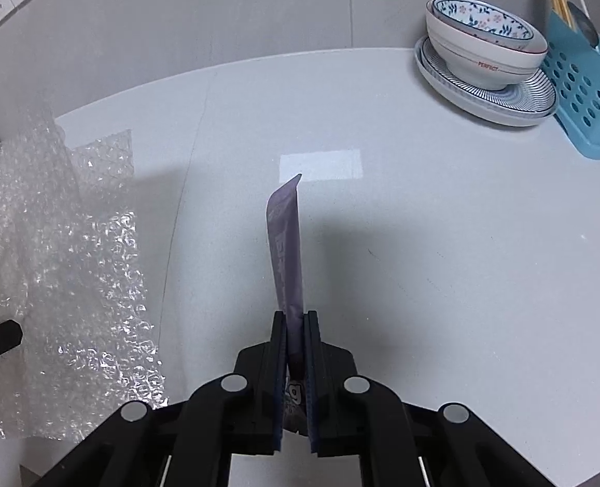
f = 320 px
| depth to the point at (470, 131) | 29.6 cm |
| closer: the point at (176, 70) or the point at (423, 233) | the point at (423, 233) |
| closer to camera (the point at (349, 267) vs the point at (295, 422)) | the point at (295, 422) |
| deeper object, the point at (523, 242) vs the point at (473, 352) | the point at (523, 242) |
